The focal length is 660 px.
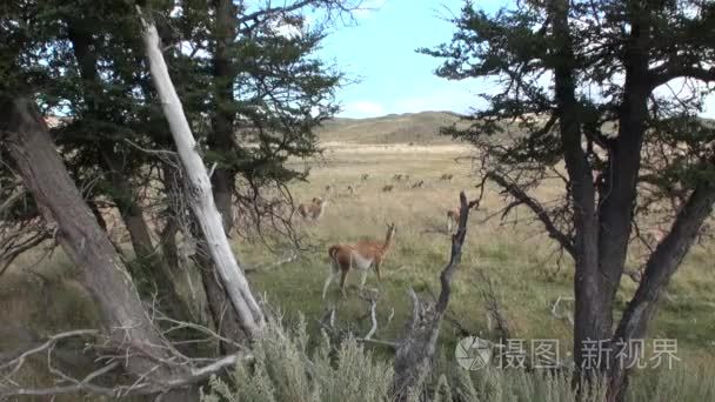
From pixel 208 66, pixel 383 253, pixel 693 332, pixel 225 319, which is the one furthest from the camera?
pixel 383 253

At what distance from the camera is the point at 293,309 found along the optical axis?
12.1 m

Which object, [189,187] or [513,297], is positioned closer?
[189,187]

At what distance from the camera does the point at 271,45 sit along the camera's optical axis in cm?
910

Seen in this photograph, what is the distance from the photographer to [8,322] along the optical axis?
10055 mm

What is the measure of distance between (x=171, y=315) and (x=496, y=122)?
17.1ft

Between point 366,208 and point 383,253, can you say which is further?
point 366,208

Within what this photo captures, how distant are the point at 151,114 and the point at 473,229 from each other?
47.8ft

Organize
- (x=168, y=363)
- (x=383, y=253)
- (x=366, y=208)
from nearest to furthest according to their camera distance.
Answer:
(x=168, y=363), (x=383, y=253), (x=366, y=208)

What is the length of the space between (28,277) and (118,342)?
8268 mm

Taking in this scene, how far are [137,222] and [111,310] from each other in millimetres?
3496

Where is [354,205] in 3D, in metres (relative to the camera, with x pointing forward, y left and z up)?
(28.80, 0.13, -0.18)

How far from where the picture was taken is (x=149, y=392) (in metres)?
5.68

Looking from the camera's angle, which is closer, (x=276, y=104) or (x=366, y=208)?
(x=276, y=104)

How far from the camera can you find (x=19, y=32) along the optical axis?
6.70 metres

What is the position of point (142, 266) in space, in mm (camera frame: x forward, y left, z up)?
(9141, 2971, -904)

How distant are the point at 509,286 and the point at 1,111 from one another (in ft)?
36.9

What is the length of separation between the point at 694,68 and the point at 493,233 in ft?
44.3

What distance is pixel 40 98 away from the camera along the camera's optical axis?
22.5 ft

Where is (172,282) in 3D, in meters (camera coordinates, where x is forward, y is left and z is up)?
(9.66, 2.71, -1.20)

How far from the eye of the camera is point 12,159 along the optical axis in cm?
726

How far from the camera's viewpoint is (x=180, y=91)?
27.1ft

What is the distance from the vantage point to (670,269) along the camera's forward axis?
7.25m
